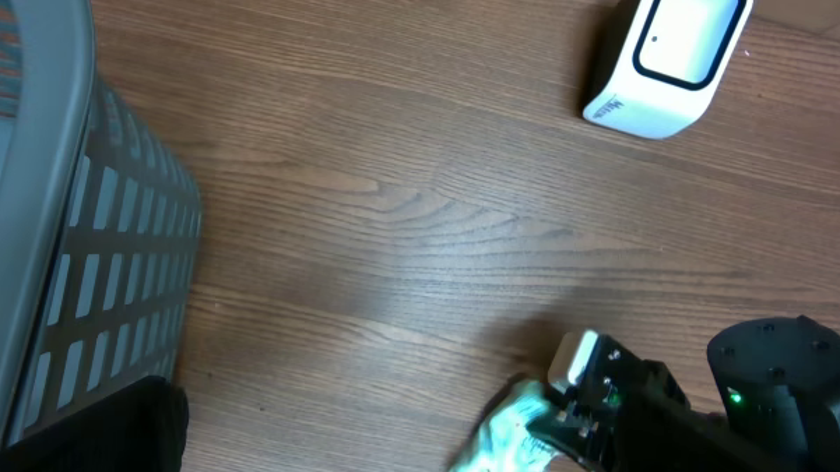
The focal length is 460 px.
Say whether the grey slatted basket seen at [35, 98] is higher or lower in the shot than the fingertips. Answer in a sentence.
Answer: In the shot, the grey slatted basket seen at [35, 98] appears higher than the fingertips.
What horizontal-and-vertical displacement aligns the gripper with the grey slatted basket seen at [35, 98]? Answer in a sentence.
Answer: Correction is 0.105 metres to the left and 0.053 metres up.
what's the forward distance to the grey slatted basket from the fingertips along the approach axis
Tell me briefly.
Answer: 0.066 metres or so.
